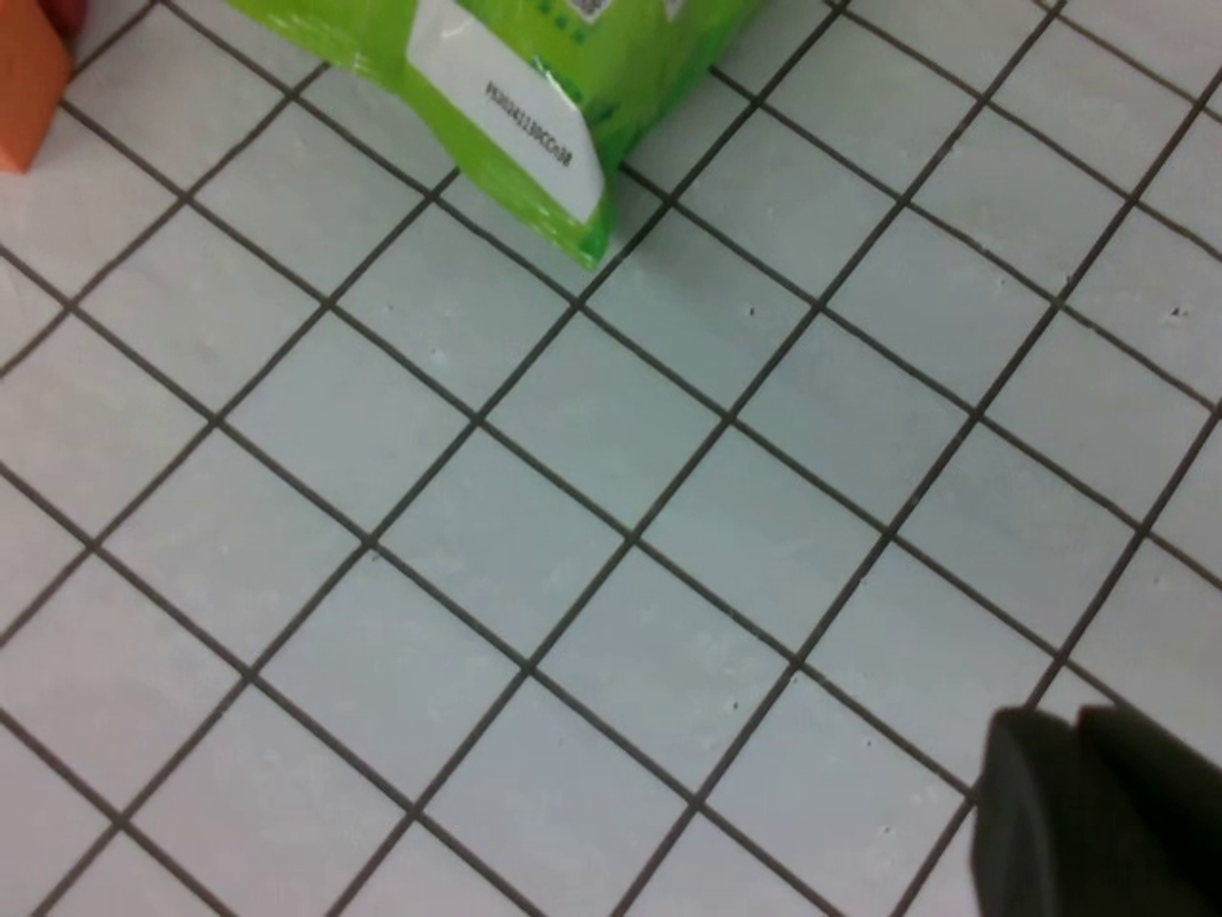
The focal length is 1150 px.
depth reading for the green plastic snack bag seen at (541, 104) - 23.8 centimetres
